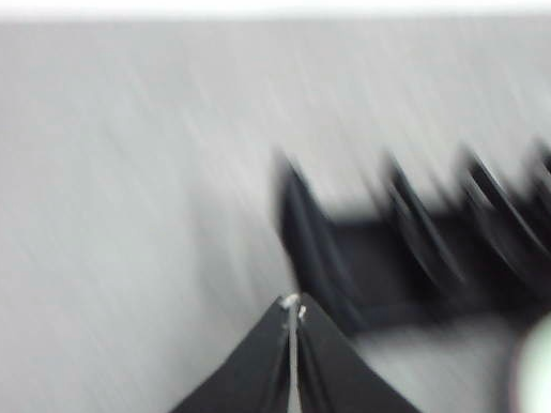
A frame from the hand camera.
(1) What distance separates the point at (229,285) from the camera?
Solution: Approx. 377 mm
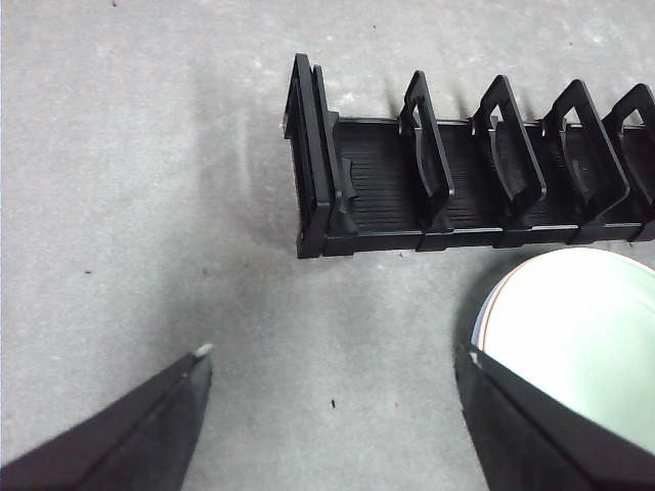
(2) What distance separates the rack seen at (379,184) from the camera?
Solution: Approx. 375 mm
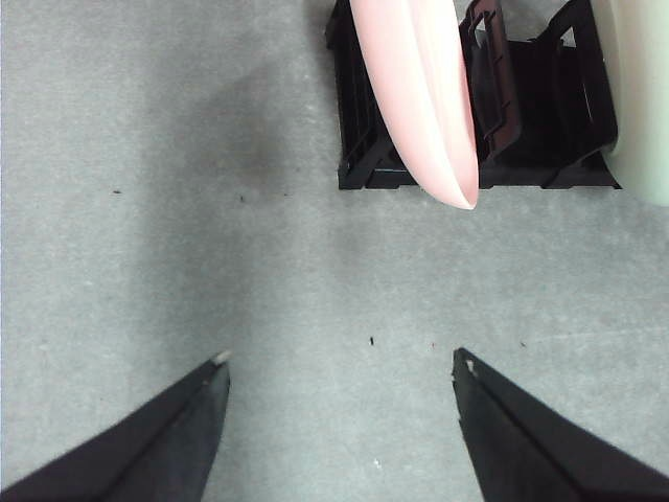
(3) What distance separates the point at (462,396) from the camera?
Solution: Approx. 112 mm
